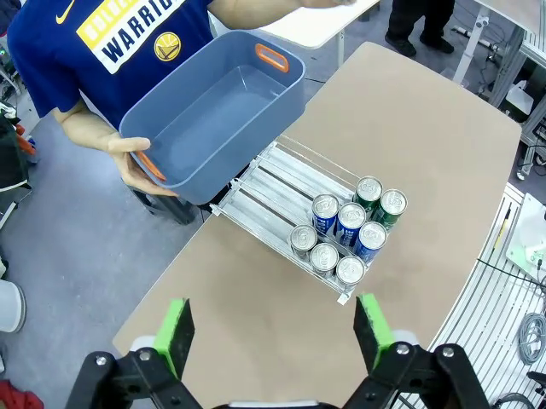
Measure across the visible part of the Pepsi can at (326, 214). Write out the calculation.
Physical size ≈ 4.4 cm
Opposite edges: (313, 214), (337, 214)
Size in the image = 337 - 313 = 24 px
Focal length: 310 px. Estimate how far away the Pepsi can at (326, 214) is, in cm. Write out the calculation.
Depth = focal length * physical size / size in the image = 310 * 4.4 / 24 = 56.8 cm
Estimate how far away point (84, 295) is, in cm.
162.0
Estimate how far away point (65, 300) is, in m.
1.618
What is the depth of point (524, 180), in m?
1.501
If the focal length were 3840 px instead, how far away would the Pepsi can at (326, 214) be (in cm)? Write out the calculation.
Depth = focal length * physical size / size in the image = 3840 * 4.4 / 24 = 704.0 cm
